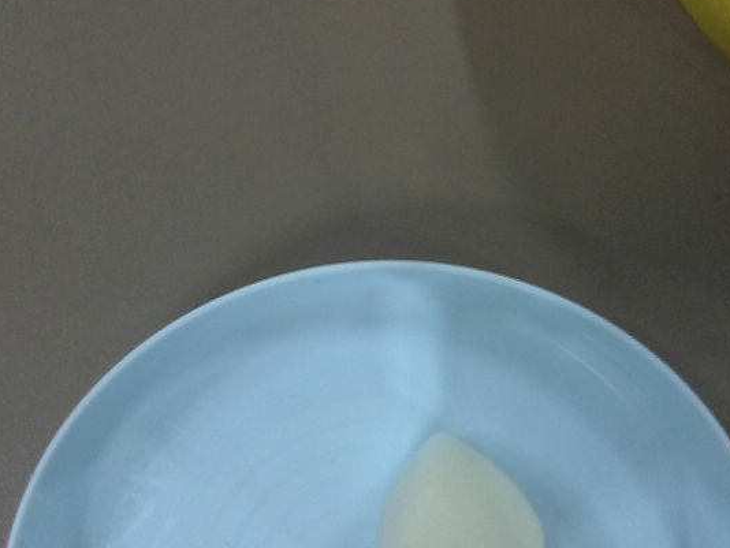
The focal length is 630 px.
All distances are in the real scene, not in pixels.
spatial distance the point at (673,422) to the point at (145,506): 5.3 in
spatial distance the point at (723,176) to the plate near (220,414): 5.7 in
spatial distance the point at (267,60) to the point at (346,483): 4.4 in
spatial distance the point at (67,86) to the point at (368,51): 3.1 in
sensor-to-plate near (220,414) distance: 6.5 in
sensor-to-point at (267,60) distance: 6.4 in
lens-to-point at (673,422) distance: 6.0 in
